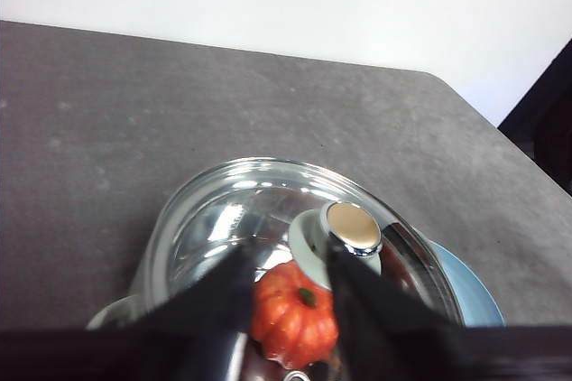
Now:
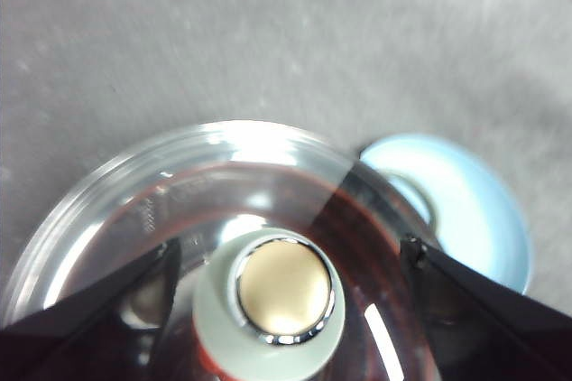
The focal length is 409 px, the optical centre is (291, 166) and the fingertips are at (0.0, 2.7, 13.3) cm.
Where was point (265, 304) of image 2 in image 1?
[342, 229]
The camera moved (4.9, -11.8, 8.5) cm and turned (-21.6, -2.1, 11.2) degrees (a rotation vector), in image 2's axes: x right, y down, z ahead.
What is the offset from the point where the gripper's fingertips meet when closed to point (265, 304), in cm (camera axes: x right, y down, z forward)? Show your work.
In image 1: (342, 229)
Lens distortion: small
Without the rotation = (342, 229) rotated by (21.6, 2.1, -11.2) degrees = (355, 61)
Disparity in y = 61 - 304 = -243 px
Pixels from centre = 61 - 166 = -105 px
Depth = (focal length × move down - pixels from centre × move ahead) / disparity = (409 × (-11.8) - (-105) × 8.5) / (-243) = (-4826.2 - (-892.5)) / (-243) = -3933.7 / (-243) = 16.2 cm
Right of the camera = (x - centre x) × depth / focal length = (265 - 291) × 16.2 / 409 = -1.0 cm
Down from the camera = (y - centre y) × depth / focal length = (304 - 166) × 16.2 / 409 = 5.5 cm
Offset = (right, down, depth) - fingertips = (-1.0, 5.5, 16.2) - (0.0, 2.7, 13.3) = (-1.0, 2.8, 2.9) cm
Between the fingers? no
